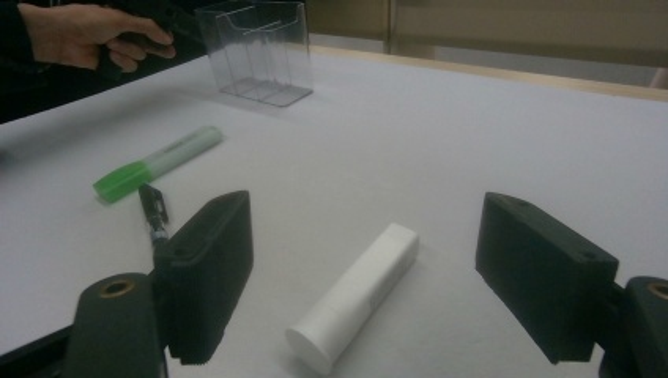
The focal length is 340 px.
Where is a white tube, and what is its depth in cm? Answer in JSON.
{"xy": [355, 295], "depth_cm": 16.5}
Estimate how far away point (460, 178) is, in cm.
26.9
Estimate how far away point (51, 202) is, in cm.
28.9
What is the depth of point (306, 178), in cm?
28.6
